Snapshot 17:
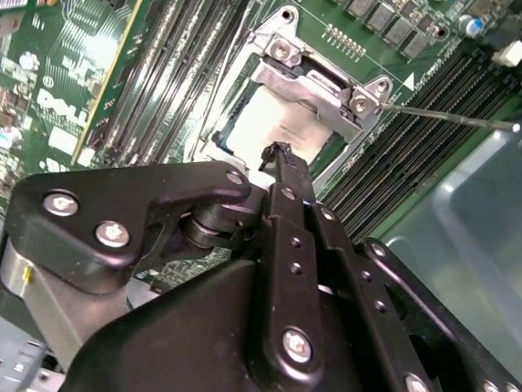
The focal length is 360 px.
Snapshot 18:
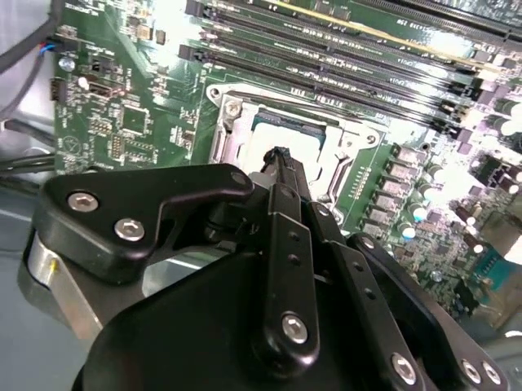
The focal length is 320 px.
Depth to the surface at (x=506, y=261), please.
204 mm.

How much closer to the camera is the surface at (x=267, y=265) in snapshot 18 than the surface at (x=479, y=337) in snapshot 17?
64 mm.

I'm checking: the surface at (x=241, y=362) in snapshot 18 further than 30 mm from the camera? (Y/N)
Y.

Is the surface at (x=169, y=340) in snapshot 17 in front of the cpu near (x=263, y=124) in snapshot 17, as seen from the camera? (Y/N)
Y.

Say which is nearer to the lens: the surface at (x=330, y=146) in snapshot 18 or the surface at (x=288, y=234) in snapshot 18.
The surface at (x=288, y=234) in snapshot 18.

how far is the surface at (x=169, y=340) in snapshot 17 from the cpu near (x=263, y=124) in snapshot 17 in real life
132 mm.

